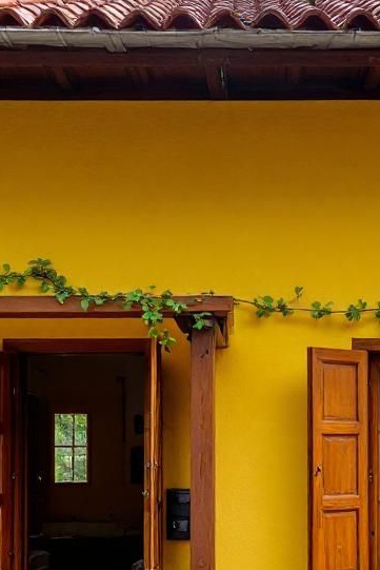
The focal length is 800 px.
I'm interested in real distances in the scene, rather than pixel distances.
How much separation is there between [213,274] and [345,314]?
0.84m

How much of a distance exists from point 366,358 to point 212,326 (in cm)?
102

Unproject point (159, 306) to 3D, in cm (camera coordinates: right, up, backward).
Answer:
(-16, -12, -427)

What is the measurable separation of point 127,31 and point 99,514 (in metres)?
5.87

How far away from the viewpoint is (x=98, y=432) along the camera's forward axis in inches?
350

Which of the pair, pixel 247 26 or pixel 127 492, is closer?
pixel 247 26

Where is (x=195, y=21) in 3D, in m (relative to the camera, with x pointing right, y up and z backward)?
(0.04, 1.36, -4.44)

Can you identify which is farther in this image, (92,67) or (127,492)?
(127,492)

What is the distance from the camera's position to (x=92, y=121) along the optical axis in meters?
5.11

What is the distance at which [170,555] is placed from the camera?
473 centimetres

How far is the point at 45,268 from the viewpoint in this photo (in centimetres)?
484

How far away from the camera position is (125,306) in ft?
14.3

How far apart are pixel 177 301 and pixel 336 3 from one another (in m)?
2.29

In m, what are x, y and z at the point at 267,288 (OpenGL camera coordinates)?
(0.48, -0.03, -4.84)

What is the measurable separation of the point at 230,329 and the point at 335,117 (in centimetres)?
147

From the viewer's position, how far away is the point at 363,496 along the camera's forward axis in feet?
14.7

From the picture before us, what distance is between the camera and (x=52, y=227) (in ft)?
16.4

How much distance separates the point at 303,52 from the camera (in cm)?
446

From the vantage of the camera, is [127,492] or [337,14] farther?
[127,492]

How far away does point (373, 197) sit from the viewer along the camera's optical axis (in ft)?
16.1

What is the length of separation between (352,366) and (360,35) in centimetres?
177
